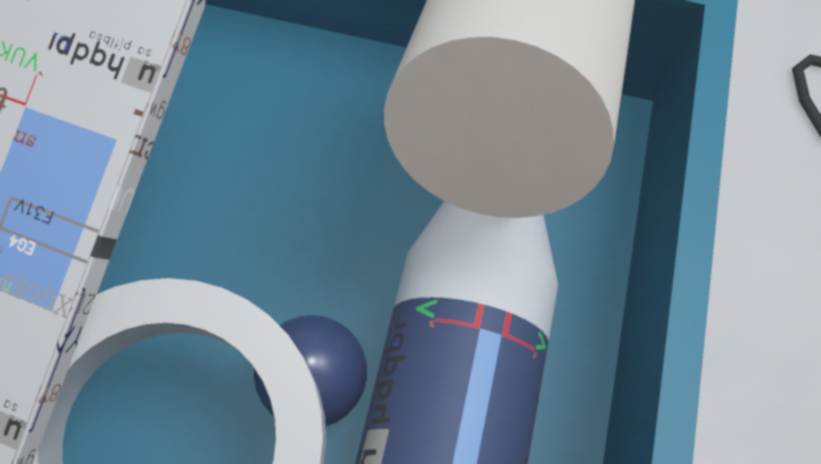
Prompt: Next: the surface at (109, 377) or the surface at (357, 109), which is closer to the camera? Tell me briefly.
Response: Looks like the surface at (109, 377).

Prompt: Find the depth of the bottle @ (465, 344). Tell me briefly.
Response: Depth: 313 millimeters.

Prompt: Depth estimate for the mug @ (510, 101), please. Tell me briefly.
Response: 255 millimeters, roughly.

